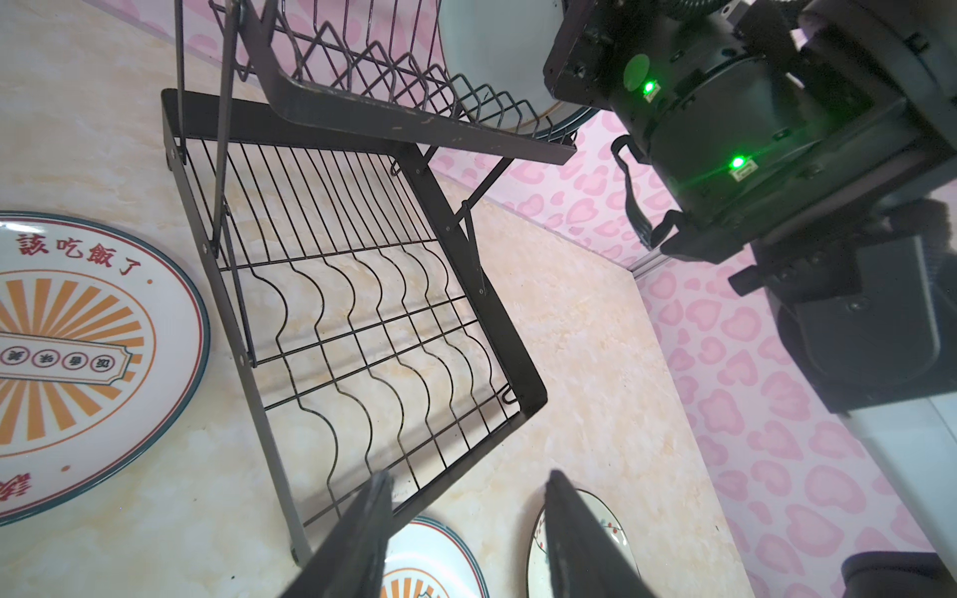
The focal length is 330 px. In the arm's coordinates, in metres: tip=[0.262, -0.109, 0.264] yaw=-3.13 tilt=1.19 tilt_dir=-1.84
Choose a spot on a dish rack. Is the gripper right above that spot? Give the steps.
Dish rack: at (387, 368)
Going straight down, the gripper lands at: (285, 534)
Offset right in the picture: about 0.058 m
Offset up in the picture: about 0.143 m
Picture right, in the arm's axes = (cos(yaw), sin(yaw)) = (cos(-3.13), sin(-3.13)) = (-1.000, -0.012)
Picture up, in the arm's axes = (-sin(yaw), cos(yaw)) = (0.012, -1.000)
Move = offset right * picture right + offset up * picture up = 0.058 * (-1.000, -0.012) + 0.143 * (0.012, -1.000) = (-0.056, -0.144) m
Target = tip + move = (0.262, -0.109) + (-0.056, -0.144) = (0.206, -0.253) m
Length of the move = sqrt((-0.056)^2 + (-0.144)^2) = 0.155 m
Lined up (within 0.02 m)? 0.155 >= 0.02, so no
